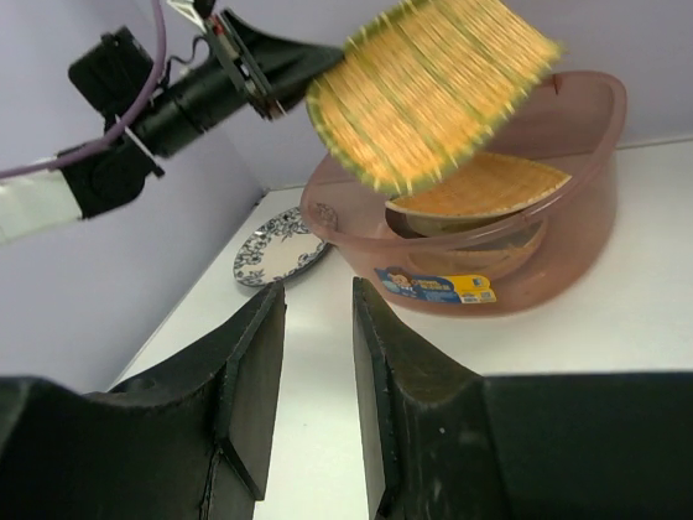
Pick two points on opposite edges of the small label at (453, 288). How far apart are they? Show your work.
Physical size ≈ 13.8 cm
Edge pixels: (381, 281), (493, 292)
Size in pixels = sqrt((493 - 381)^2 + (292 - 281)^2) = 113 px
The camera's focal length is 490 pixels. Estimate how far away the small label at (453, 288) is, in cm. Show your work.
Depth = focal length * physical size / size in pixels = 490 * 13.8 / 113 = 59.8 cm
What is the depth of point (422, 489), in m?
0.051
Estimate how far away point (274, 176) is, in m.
1.167
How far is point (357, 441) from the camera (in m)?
0.541
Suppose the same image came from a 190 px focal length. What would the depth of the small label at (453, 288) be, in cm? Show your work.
Depth = focal length * physical size / size in pixels = 190 * 13.8 / 113 = 23.2 cm
